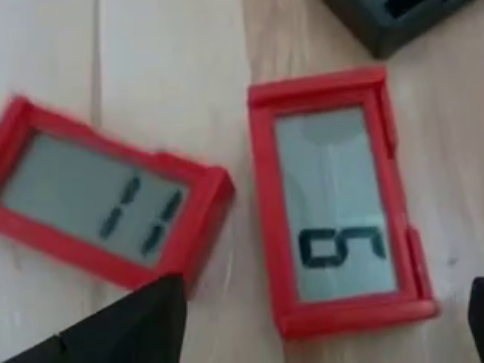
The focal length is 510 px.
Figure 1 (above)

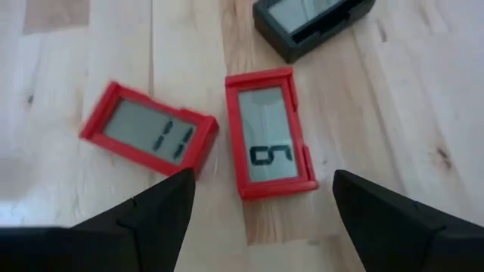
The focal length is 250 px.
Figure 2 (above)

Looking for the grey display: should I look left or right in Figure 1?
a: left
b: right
a

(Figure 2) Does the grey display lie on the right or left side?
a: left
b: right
a

